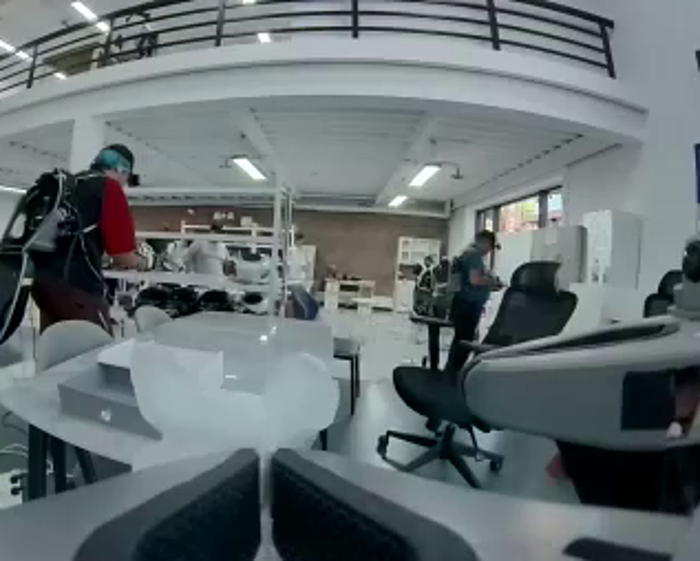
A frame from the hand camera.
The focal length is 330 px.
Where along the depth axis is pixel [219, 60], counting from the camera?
2.47 meters

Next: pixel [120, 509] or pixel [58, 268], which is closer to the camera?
pixel [120, 509]

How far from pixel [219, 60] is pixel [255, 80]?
0.37 meters

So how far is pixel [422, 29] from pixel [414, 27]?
0.10 meters

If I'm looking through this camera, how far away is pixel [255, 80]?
2.57 meters

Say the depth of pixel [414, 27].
2.74 meters

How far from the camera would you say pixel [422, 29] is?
2.70 meters

